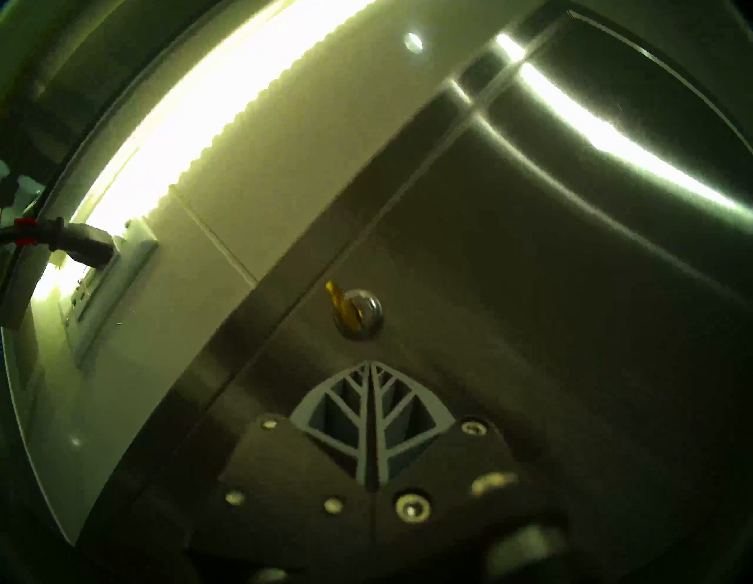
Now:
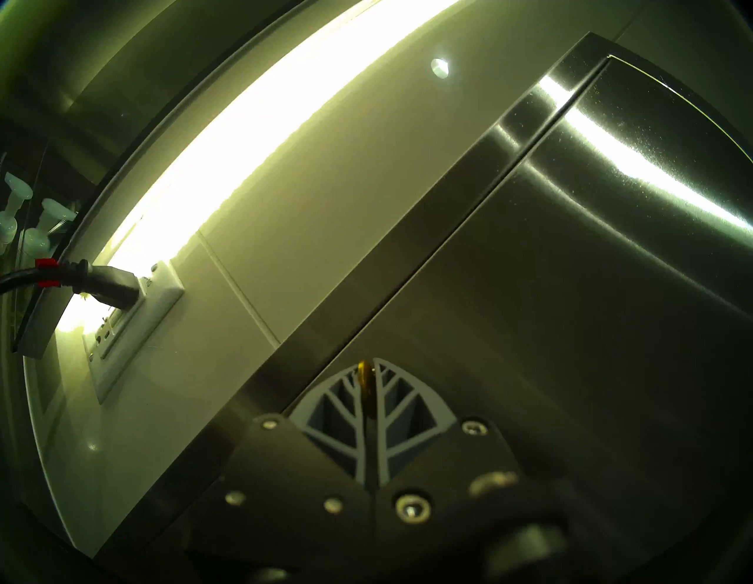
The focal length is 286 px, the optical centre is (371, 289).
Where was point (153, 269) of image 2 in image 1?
[127, 225]
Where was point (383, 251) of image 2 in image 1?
[355, 184]
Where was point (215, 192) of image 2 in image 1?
[187, 148]
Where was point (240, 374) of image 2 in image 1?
[217, 315]
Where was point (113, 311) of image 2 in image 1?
[88, 271]
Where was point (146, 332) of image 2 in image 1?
[121, 288]
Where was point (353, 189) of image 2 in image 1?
[324, 132]
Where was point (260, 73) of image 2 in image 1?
[232, 31]
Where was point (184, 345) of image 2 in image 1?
[160, 295]
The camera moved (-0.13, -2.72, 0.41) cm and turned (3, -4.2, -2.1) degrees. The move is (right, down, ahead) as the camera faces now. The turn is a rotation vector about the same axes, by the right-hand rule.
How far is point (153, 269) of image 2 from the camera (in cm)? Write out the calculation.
Match in image 1: (127, 225)
Lens distortion: too large to triangulate
Estimated depth ~ 19.2 cm
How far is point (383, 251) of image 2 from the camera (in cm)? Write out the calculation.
Match in image 1: (355, 184)
Lens distortion: small
Without the rotation = (355, 184) rotated by (-3, 4.2, 2.1) degrees = (380, 201)
Disparity in y = 201 - 251 = -50 px
Pixels from centre = 201 - 289 = -88 px
Depth = (focal length * move down - pixels from centre * move ahead) / disparity = (286 * (-2.72) - (-88) * 0.41) / (-50) = (-777.92 - (-36.08)) / (-50) = -741.84 / (-50) = 14.8 cm
